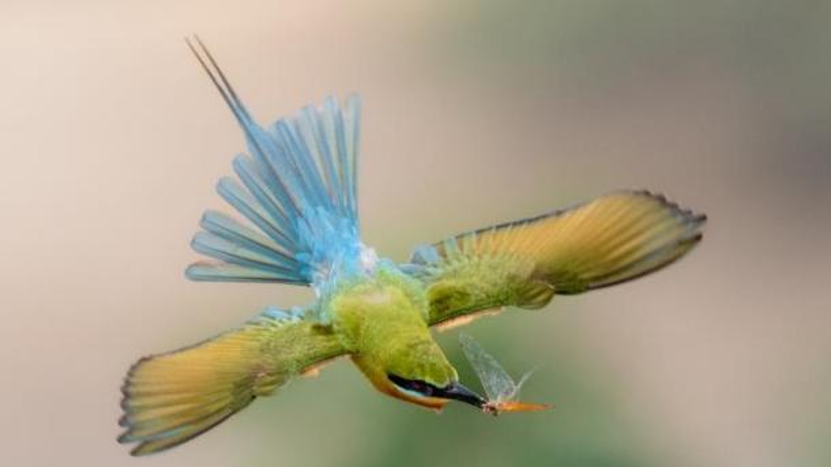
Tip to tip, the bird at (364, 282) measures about three hundred twenty millimetres.
